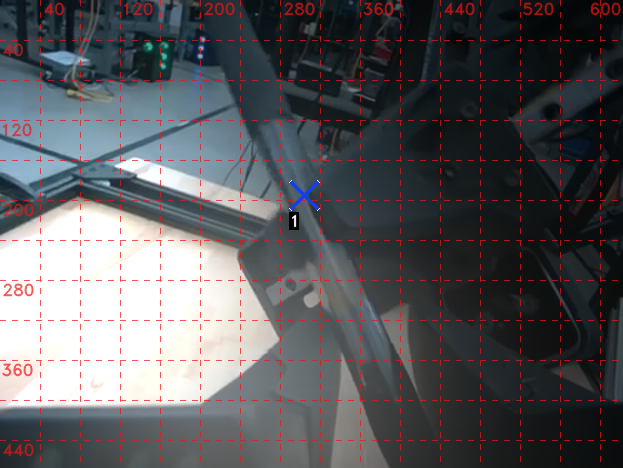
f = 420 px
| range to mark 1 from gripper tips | 4 centimetres. |
